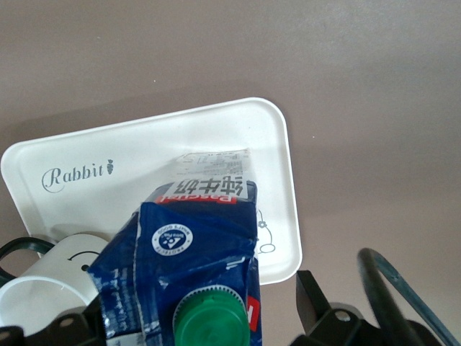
> Estimate the straight-line distance from the gripper tips to the green cap near (212,318). No need to be exact.
Roughly 7cm
> need to line up on the cup near (26,308), how much each way
No need to be exact.
19cm to the left, 9cm down
> In the approach direction, what's the distance between the fingertips and the cup near (26,308)? No need to be exact.
Roughly 10cm
